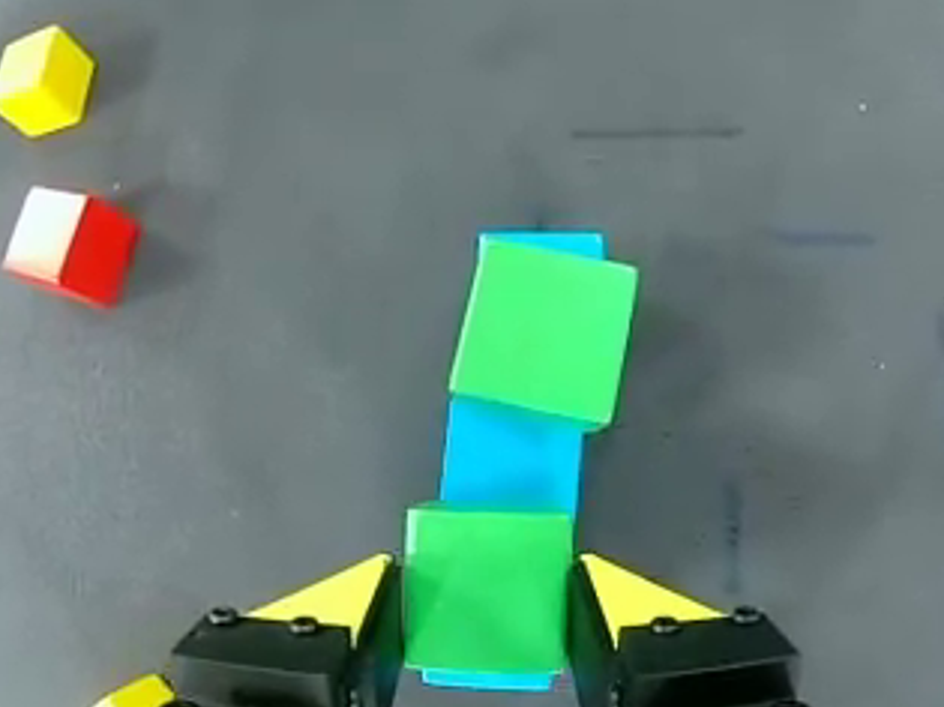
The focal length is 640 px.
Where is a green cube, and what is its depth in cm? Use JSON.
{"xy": [543, 328], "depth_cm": 11.4}
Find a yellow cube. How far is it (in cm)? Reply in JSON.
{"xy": [46, 73], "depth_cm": 17.3}
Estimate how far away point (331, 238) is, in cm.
18.1
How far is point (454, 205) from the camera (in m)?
0.18
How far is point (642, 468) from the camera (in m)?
0.16
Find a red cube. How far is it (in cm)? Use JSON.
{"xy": [73, 244], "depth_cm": 15.6}
